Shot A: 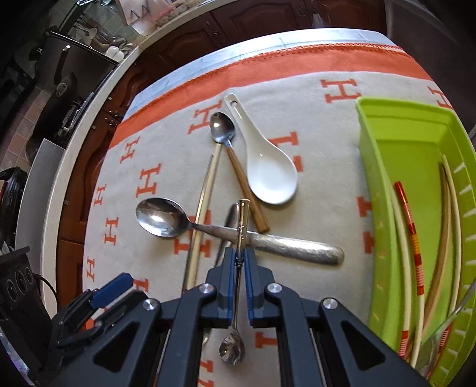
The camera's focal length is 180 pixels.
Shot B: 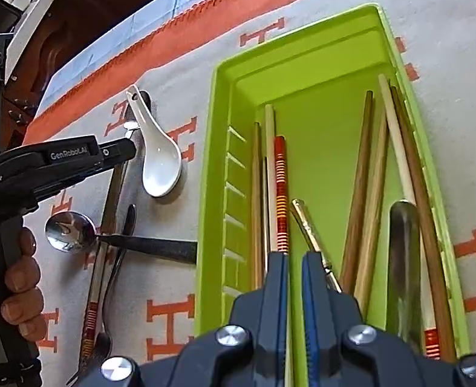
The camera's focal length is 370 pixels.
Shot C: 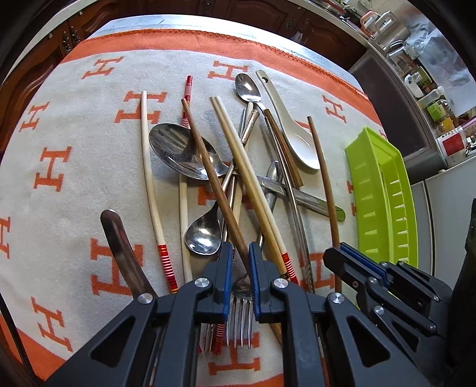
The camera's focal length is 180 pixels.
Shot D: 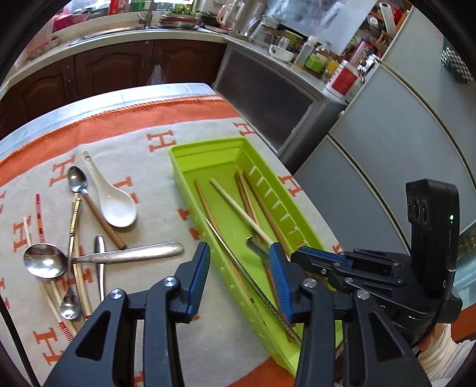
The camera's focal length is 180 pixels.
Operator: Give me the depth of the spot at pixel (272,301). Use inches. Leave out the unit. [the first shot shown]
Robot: 3
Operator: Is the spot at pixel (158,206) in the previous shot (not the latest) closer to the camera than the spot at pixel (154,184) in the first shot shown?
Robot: Yep.
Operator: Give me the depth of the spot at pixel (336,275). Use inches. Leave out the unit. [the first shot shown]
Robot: 4
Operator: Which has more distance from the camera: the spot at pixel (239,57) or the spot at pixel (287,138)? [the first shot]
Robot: spot at pixel (239,57)
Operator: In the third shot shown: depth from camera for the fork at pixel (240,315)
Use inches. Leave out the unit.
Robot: 5
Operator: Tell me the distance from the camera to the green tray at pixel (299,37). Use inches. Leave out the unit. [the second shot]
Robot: 9
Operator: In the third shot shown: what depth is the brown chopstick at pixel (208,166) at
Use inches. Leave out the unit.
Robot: 5
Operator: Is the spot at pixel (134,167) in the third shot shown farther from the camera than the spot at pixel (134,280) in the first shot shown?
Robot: Nope.
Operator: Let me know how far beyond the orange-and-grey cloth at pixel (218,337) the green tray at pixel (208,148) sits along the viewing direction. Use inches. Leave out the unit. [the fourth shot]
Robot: 3
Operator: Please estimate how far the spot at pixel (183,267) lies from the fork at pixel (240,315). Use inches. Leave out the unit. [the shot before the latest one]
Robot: 2
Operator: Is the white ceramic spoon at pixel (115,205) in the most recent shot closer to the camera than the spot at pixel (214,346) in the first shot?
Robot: Nope.
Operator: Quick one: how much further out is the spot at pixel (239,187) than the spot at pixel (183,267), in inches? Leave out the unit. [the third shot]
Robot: 1
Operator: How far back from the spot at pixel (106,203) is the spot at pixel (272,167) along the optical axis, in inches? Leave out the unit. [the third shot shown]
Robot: 2
